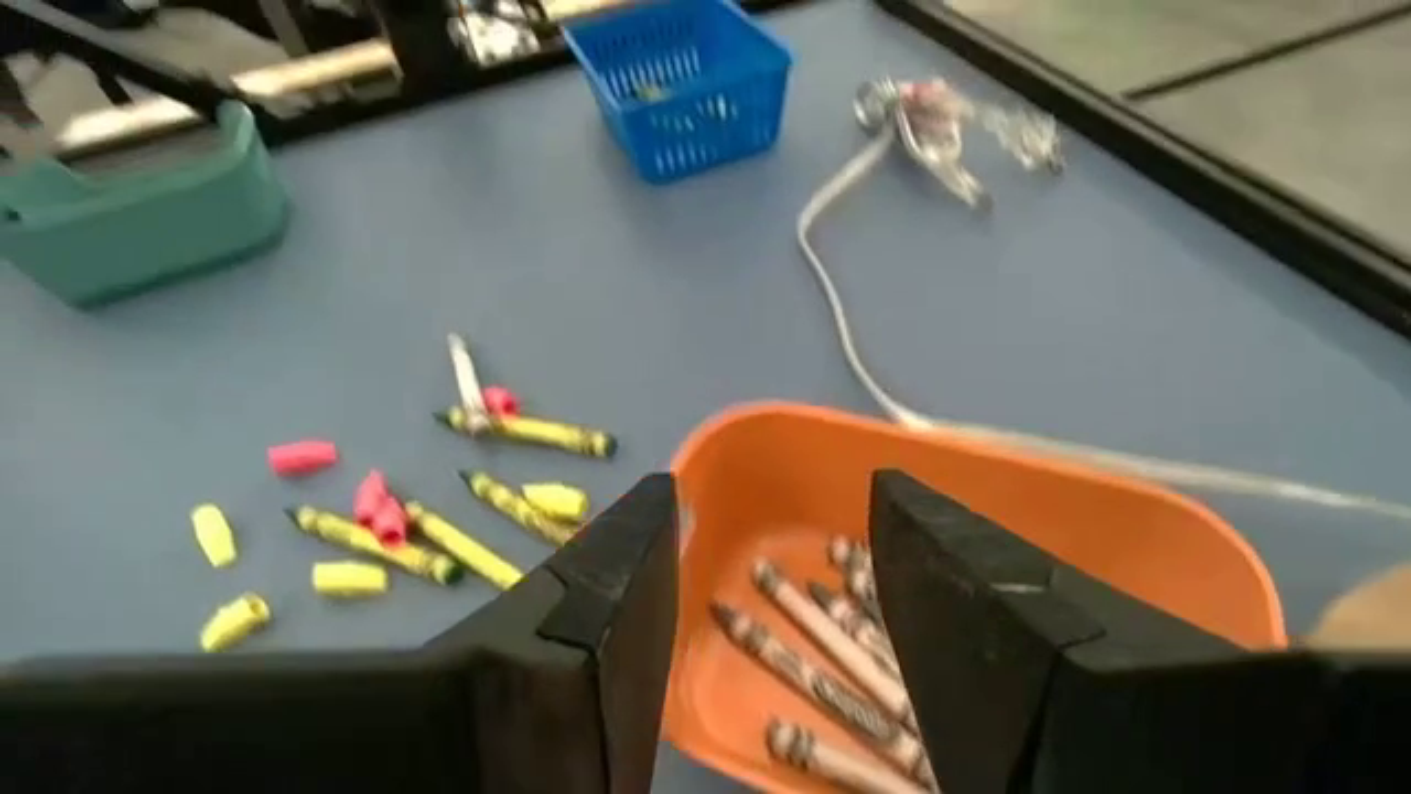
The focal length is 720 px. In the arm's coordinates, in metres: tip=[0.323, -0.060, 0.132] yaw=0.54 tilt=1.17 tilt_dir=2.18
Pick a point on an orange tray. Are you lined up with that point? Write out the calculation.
Orange tray: at (777, 464)
Where the gripper would land if lowered vertically: below the image
Error right in the image ≈ -0.001 m
Error up in the image ≈ 0.092 m
Image right, in the arm's axes = (cos(yaw), sin(yaw)) = (cos(0.54), sin(0.54)) = (0.858, 0.514)
Image up, in the arm's axes = (-sin(yaw), cos(yaw)) = (-0.514, 0.858)
Move = error right × image right + error up × image up = -0.001 × (0.858, 0.514) + 0.092 × (-0.514, 0.858) = (-0.048, 0.078) m
Goal = tip + move = (0.323, -0.060) + (-0.048, 0.078) = (0.275, 0.018) m
Length of the move = √((-0.048)² + 0.078²) = 0.092 m
Lined up (within 0.02 m)? 0.092 ≥ 0.02, so no
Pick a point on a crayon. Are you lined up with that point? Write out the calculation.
Crayon: at (325, 526)
Where the gripper would land if lowered vertically: below the image
Error right in the image ≈ -0.184 m
Error up in the image ≈ 0.104 m
Image right, in the arm's axes = (cos(yaw), sin(yaw)) = (cos(0.54), sin(0.54)) = (0.858, 0.514)
Image up, in the arm's axes = (-sin(yaw), cos(yaw)) = (-0.514, 0.858)
Move = error right × image right + error up × image up = -0.184 × (0.858, 0.514) + 0.104 × (-0.514, 0.858) = (-0.211, -0.005) m
Goal = tip + move = (0.323, -0.060) + (-0.211, -0.005) = (0.112, -0.065) m
Length of the move = √((-0.211)² + (-0.005)²) = 0.211 m
Lined up (within 0.02 m)? 0.211 ≥ 0.02, so no
